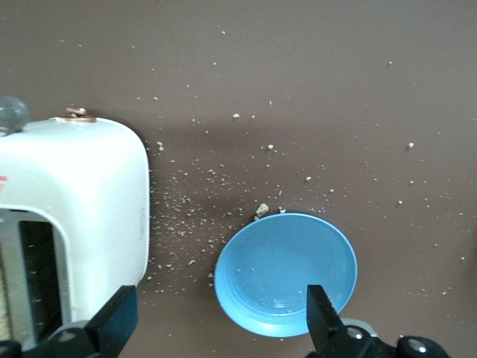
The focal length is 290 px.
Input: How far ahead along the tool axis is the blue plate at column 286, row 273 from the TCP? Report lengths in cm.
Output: 24.5 cm
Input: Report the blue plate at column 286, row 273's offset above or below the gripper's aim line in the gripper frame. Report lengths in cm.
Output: down by 9.1 cm
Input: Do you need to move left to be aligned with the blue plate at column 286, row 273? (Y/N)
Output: N
